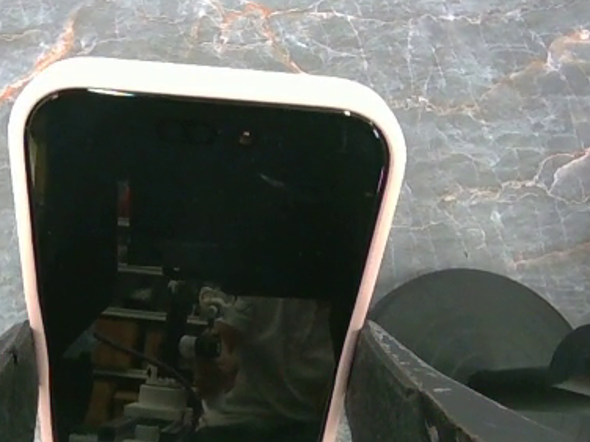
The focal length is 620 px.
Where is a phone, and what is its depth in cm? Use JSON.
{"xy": [204, 207], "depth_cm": 12.2}
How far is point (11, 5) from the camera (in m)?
0.33
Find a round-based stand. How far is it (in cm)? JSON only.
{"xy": [466, 320], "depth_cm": 27.4}
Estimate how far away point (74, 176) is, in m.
0.12
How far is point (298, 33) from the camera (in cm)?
32.6
